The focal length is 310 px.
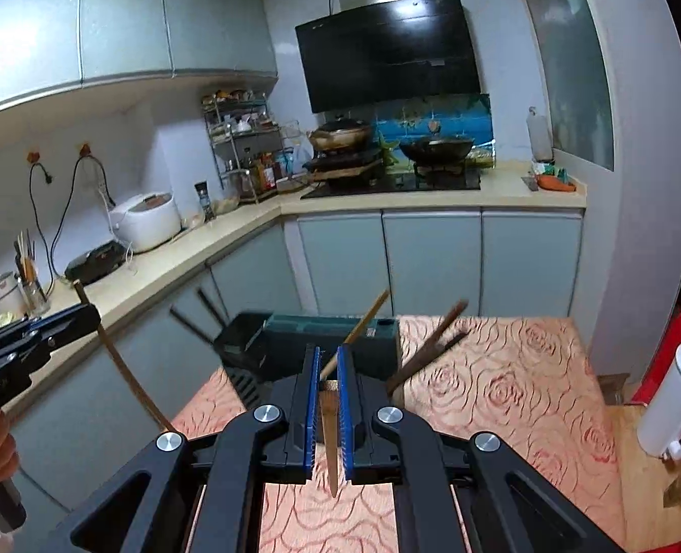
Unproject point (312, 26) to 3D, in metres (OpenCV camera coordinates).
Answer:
(-0.125, -1.262, 1.194)

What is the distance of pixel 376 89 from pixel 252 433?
60.31 inches

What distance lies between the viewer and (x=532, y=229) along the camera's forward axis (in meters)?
0.916

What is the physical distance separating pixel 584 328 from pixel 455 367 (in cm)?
72.3

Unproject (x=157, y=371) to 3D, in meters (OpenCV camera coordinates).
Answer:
(-0.522, 0.274, 0.757)

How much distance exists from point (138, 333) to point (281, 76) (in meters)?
1.548

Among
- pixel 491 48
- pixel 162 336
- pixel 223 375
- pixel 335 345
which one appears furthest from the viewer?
pixel 491 48

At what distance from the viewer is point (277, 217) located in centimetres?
127.5

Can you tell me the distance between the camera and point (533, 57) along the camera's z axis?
0.984 m

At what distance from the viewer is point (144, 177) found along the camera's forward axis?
121.5 centimetres

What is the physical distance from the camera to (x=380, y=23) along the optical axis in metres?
1.091

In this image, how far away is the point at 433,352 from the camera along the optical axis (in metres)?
0.235

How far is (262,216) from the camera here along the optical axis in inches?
46.29

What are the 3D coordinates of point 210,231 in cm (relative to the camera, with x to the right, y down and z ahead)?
(-49.1, -17.2, 110.7)

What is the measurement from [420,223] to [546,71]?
3.277 feet

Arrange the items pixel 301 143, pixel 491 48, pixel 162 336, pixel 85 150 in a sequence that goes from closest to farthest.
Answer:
pixel 162 336 < pixel 85 150 < pixel 491 48 < pixel 301 143

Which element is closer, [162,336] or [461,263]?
[162,336]

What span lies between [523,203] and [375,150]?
0.738 m

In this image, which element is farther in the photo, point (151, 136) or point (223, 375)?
point (151, 136)

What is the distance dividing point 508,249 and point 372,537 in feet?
3.275

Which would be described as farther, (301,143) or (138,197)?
(301,143)

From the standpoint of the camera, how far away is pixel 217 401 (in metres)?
0.467

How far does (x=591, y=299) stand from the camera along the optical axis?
0.757m
